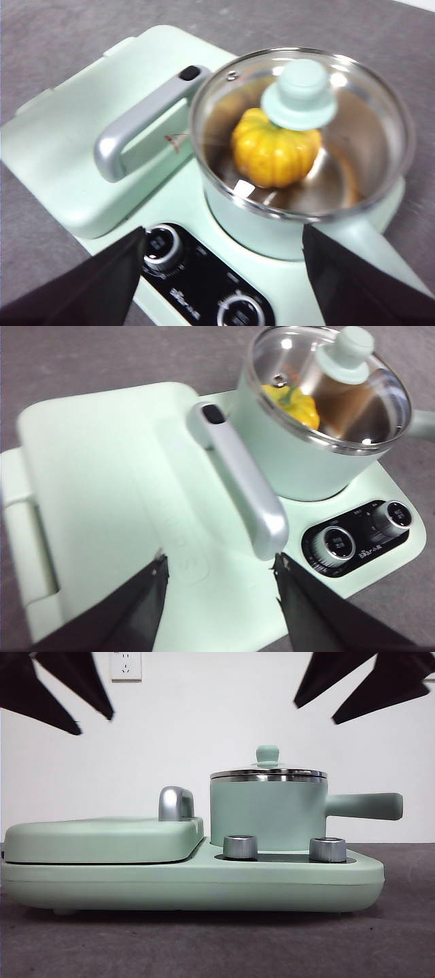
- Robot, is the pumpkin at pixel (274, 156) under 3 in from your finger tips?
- no
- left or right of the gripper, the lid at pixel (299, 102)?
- Right, as far as I can tell.
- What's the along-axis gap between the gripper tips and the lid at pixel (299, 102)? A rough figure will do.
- 4 in in the pointing direction.
